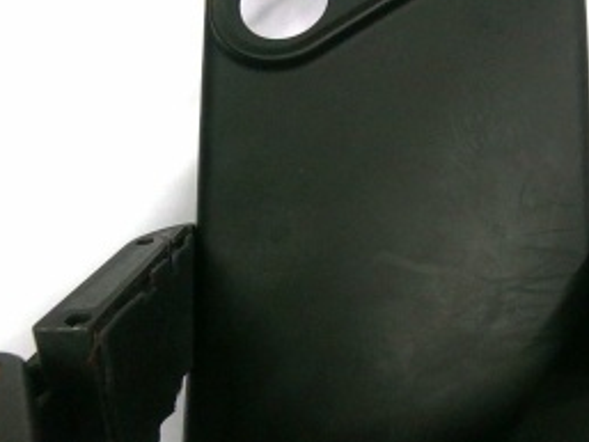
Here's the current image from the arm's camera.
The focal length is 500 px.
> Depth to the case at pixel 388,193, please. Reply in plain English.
The estimated depth of the case at pixel 388,193 from the camera is 0.082 m.
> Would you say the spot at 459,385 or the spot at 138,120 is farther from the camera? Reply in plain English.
Looking at the spot at 459,385 and the spot at 138,120, the one further back is the spot at 138,120.
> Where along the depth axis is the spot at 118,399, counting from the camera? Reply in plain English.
The spot at 118,399 appears at a camera distance of 0.067 m.
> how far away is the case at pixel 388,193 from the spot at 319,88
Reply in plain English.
The direct distance between the spot at 319,88 and the case at pixel 388,193 works out to 0.022 m.
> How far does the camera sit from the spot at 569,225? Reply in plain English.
The camera sees the spot at 569,225 at a depth of 0.077 m.
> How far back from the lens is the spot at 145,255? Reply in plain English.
The distance from the camera to the spot at 145,255 is 0.083 m.
